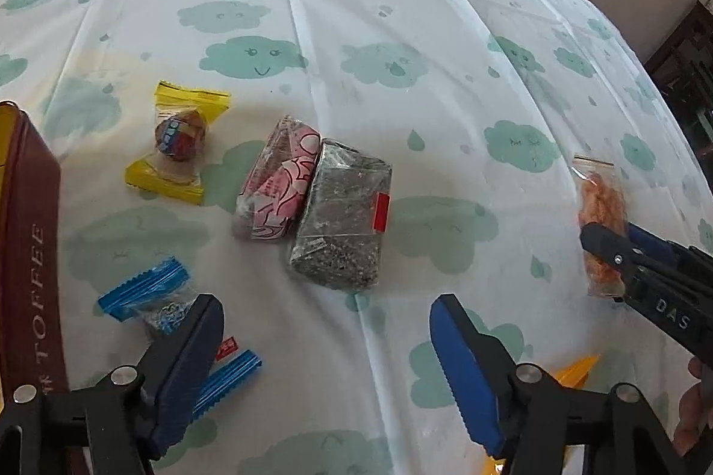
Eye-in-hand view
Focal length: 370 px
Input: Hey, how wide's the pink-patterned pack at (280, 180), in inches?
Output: Roughly 1.0 in.
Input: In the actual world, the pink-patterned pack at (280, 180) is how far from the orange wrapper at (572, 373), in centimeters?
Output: Around 16.3 cm, point to point.
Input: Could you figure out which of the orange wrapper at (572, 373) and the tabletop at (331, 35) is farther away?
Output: The tabletop, by depth.
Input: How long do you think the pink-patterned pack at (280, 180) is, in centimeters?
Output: Maybe 5.6 cm.
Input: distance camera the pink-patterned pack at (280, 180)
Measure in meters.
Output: Around 0.150 m.
